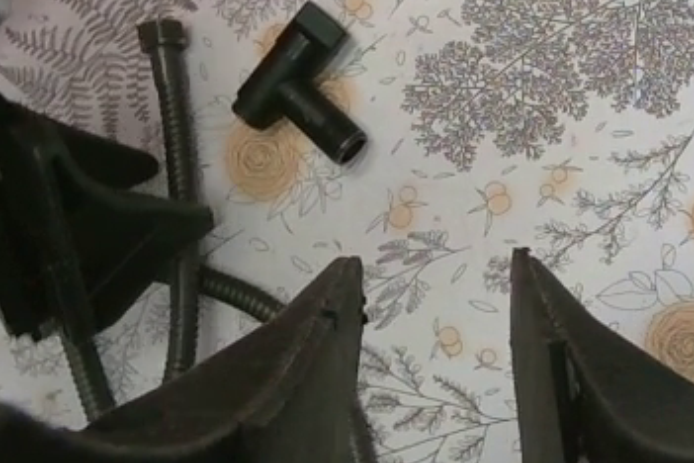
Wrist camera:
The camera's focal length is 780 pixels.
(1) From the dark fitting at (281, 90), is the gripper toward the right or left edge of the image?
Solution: right
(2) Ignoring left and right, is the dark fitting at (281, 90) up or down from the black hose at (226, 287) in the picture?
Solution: up
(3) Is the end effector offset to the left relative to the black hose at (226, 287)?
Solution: no
